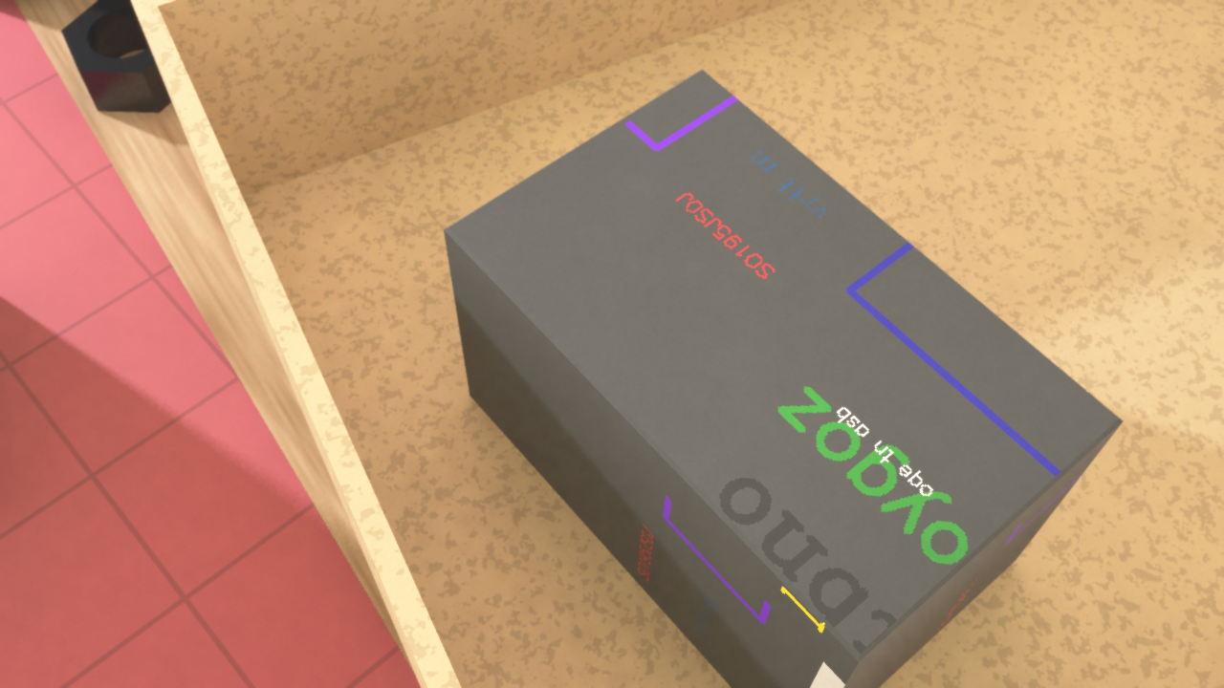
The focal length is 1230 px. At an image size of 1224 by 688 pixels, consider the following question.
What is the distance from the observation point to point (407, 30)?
32.9 cm

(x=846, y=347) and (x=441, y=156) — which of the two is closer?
(x=846, y=347)

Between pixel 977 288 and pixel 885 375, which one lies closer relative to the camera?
pixel 885 375

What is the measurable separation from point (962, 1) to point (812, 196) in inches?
6.78

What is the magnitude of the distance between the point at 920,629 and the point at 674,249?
91 mm

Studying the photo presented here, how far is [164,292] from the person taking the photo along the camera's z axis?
0.336m

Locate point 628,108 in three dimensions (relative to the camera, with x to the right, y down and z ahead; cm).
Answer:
(0.5, -7.1, 37.0)

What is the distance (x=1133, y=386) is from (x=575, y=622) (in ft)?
0.520

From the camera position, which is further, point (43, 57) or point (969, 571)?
point (43, 57)

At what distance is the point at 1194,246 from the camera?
0.346 meters

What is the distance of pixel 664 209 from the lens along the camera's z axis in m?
0.259

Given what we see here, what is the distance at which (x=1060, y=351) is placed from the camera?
1.071 feet

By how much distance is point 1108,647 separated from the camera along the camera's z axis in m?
0.283

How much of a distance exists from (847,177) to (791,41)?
0.184 feet

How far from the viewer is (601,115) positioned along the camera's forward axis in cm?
36.8

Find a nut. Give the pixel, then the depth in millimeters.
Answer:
(110, 75), 356 millimeters

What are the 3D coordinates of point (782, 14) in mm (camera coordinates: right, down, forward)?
(54, -105, 392)

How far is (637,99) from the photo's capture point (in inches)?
14.63
